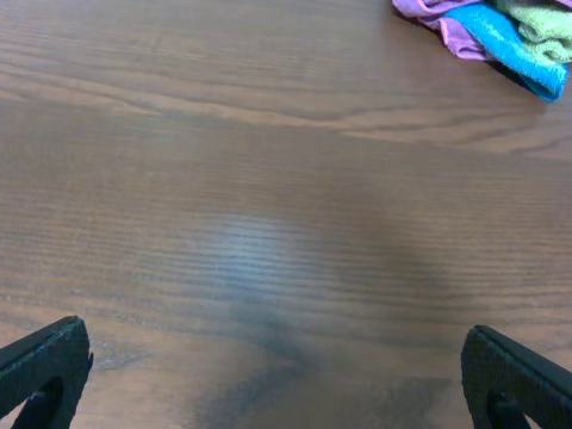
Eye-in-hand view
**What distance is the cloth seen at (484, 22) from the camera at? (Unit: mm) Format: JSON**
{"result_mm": 373}

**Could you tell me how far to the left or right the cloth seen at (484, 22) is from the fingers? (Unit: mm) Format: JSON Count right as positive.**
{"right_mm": 204}

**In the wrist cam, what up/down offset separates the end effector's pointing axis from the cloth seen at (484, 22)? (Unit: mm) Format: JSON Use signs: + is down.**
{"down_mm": -85}

